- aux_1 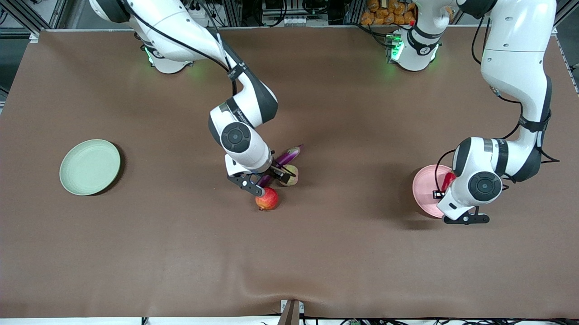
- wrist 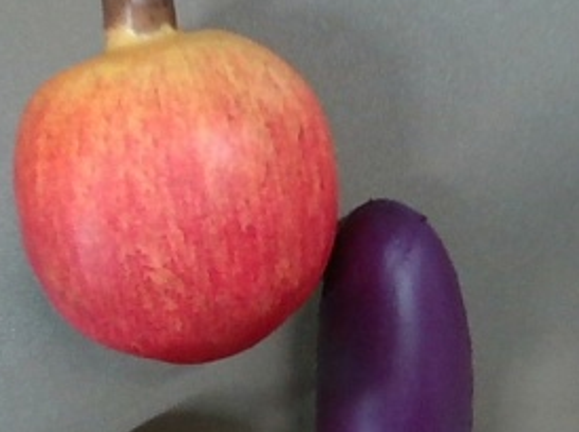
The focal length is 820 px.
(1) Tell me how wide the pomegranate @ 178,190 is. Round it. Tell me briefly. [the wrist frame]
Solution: I'd estimate 7 cm.
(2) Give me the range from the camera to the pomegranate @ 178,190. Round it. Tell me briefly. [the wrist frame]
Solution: The camera is 15 cm from the pomegranate @ 178,190.
